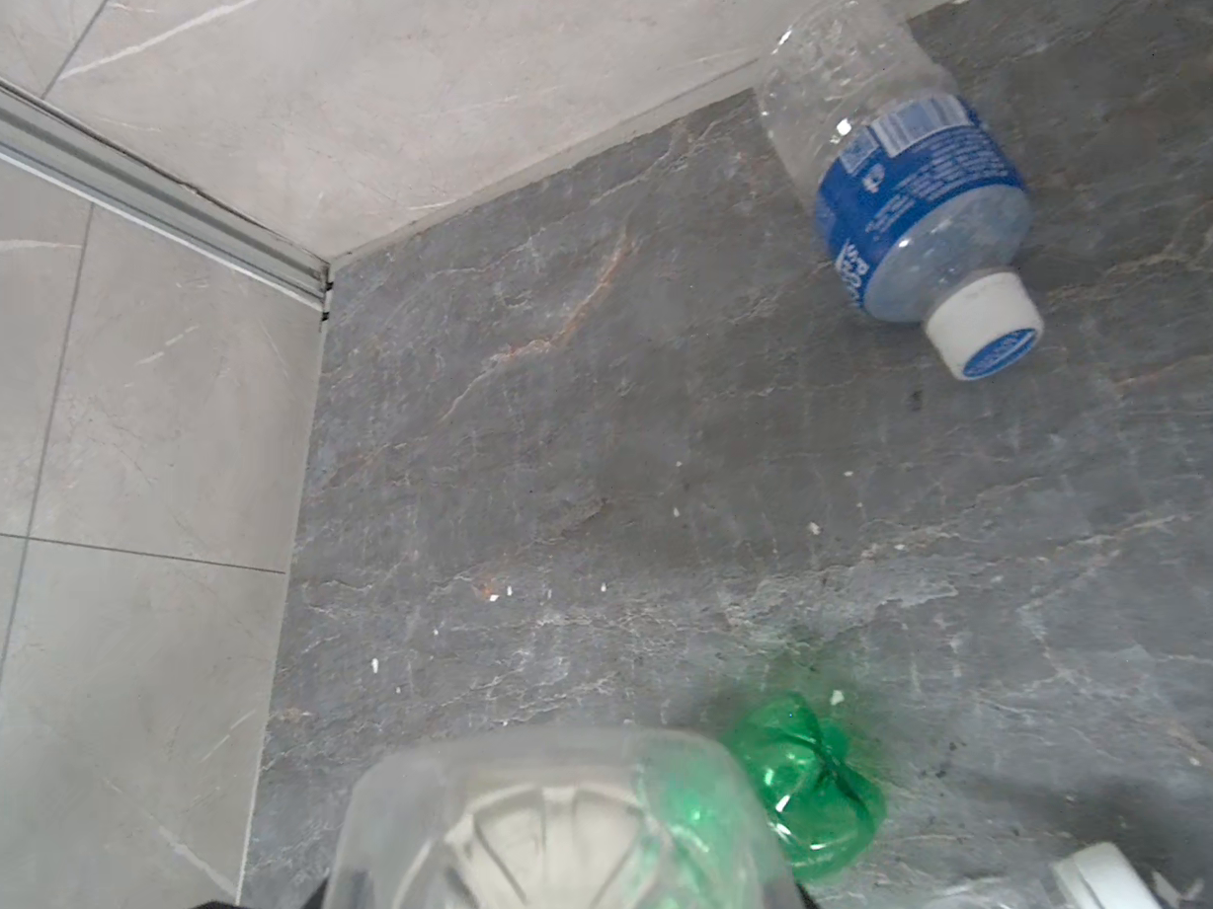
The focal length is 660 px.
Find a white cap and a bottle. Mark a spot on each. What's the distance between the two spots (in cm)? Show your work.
White cap: pixel (983, 328), depth: about 22.8 cm
Bottle: pixel (904, 176), depth: about 23.4 cm
Offset in the image plane: about 5.7 cm
Depth offset = 23.4 - 22.8 = 0.6 cm
Straight-line distance = sqrt(offset in the image plane^2 + depth offset^2) = sqrt(5.7^2 + 0.6^2) = 5.7 cm
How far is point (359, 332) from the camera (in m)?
0.58
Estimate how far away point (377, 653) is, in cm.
49.3
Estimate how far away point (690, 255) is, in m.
0.37
